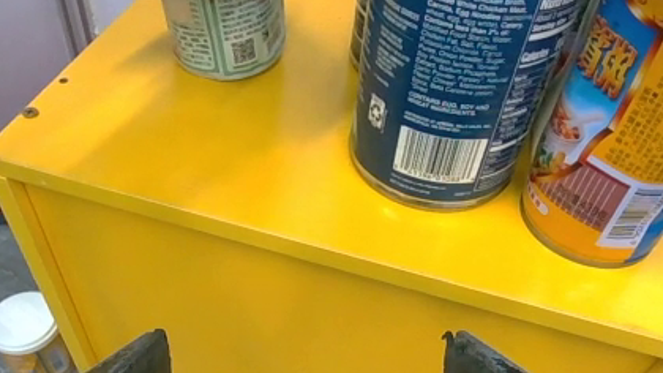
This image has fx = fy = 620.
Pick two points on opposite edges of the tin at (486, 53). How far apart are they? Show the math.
Real span ≈ 7.5 cm
Opposite edges: (365, 39), (553, 61)
Span in pixels = √((553 − 365)² + (61 − 39)²) = 189 px
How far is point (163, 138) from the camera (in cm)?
31.3
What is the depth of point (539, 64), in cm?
23.6
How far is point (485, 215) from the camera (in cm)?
29.1
